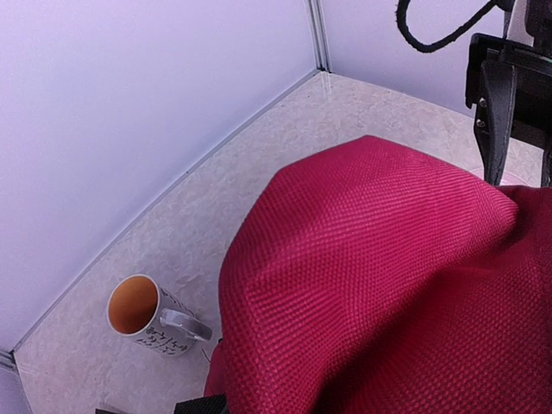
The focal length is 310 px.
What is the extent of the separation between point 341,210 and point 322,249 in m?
0.011

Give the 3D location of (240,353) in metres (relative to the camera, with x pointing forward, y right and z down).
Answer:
(0.055, -0.007, 0.029)

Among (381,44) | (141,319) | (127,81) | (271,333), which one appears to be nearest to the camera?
(271,333)

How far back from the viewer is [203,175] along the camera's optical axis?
652 mm

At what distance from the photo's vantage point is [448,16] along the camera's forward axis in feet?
1.689

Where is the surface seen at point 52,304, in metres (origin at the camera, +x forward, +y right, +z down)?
(0.535, -0.508, 0.218)

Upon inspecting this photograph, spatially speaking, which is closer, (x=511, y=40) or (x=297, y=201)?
(x=297, y=201)

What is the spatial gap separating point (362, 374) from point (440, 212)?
0.160 feet

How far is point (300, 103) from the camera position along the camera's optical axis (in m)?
0.747

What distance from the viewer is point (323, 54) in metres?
0.856

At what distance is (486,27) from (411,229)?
694 mm

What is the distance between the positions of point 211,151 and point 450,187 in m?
0.688

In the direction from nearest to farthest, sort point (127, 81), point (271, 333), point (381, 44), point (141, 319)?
point (271, 333) → point (141, 319) → point (127, 81) → point (381, 44)

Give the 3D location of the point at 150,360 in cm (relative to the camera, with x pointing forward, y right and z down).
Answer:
(41.2, -20.0, 24.2)

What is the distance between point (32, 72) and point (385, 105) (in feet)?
2.415

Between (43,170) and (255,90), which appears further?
(255,90)

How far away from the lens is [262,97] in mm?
773

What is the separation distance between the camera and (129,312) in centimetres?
38.2

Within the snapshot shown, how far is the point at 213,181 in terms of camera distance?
63.2 centimetres

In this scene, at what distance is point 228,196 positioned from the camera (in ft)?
1.950

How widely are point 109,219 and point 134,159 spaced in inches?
5.57

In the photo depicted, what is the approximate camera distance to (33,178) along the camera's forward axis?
0.424 meters

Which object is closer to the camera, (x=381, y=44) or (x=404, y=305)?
(x=404, y=305)
